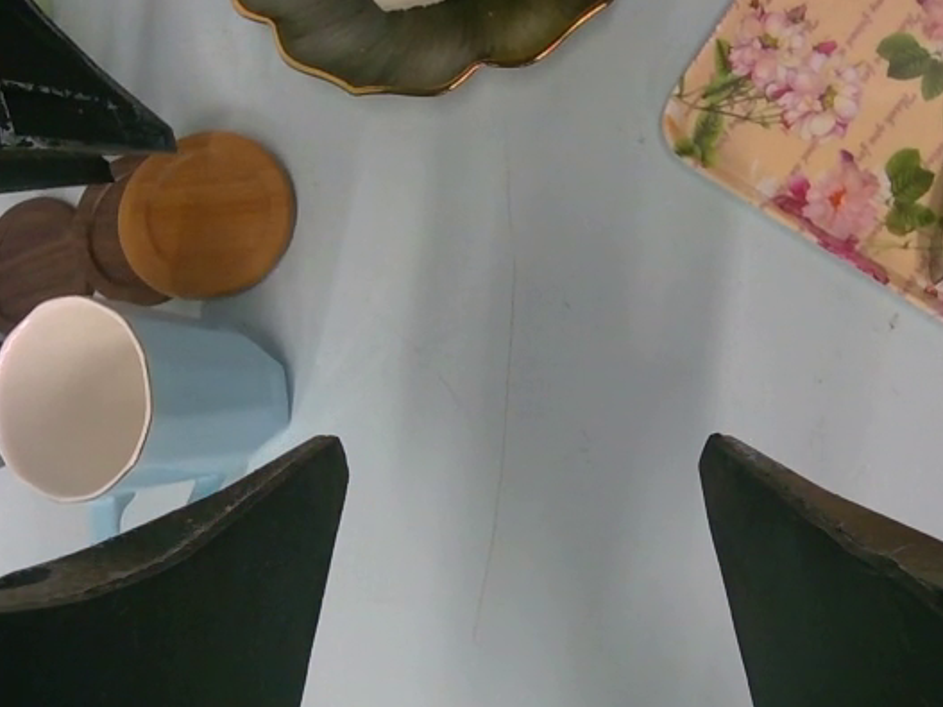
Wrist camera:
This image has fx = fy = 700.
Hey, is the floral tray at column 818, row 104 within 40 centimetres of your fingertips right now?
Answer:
yep
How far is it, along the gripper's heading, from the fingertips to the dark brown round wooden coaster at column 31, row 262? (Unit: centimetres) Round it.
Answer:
roughly 24 centimetres
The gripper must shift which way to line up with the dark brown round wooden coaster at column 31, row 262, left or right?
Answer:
left
